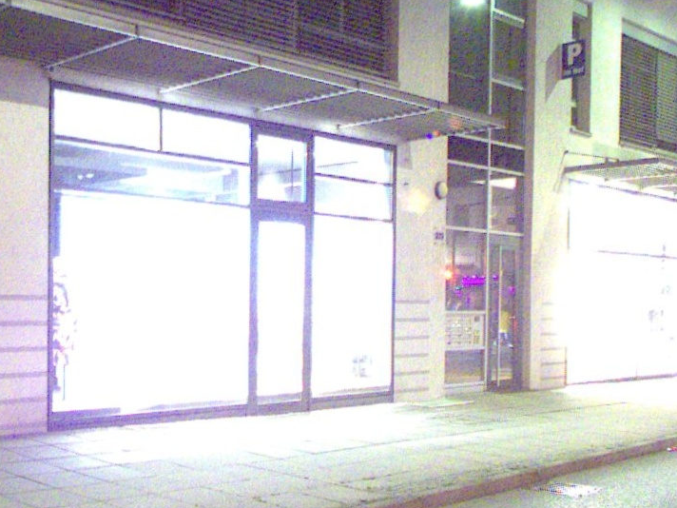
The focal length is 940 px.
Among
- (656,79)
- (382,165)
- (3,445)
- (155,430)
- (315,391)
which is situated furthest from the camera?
(656,79)

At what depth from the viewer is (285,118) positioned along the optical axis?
40.1ft

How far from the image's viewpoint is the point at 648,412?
46.1ft

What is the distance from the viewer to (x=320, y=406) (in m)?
12.6

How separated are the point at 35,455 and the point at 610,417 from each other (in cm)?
811

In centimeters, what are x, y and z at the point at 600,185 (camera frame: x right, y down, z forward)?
(506, -130, 2112)

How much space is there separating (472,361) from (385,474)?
999 cm

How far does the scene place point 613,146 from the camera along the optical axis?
19585 mm

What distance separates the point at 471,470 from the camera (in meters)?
8.59

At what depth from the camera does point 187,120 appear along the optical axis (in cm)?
1127

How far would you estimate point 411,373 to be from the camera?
14.3 metres

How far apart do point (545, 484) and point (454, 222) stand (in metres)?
9.87

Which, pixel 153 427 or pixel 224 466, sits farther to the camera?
pixel 153 427

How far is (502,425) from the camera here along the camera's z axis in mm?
11657

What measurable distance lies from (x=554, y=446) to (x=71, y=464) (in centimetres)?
508

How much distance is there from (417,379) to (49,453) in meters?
7.39

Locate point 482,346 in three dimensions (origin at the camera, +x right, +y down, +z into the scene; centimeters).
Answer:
(222, 146, 1625)

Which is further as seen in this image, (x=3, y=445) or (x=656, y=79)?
(x=656, y=79)

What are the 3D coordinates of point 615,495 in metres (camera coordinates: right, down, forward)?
(2.18, 1.91, 8.40)

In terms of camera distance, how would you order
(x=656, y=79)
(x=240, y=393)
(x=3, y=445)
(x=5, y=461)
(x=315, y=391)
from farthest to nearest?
(x=656, y=79)
(x=315, y=391)
(x=240, y=393)
(x=3, y=445)
(x=5, y=461)

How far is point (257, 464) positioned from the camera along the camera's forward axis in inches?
322

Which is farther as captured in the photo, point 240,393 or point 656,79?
point 656,79

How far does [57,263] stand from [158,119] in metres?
1.95
